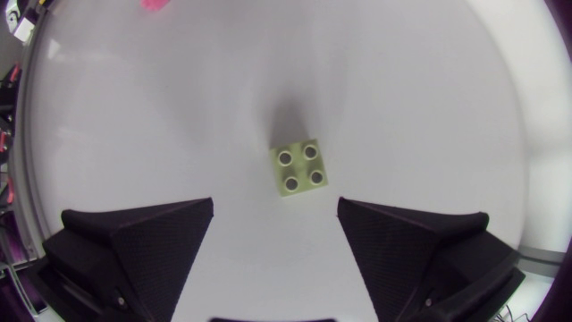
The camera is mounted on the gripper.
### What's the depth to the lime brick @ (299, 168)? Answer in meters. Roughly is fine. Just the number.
0.13

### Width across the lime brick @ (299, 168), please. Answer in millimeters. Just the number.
32

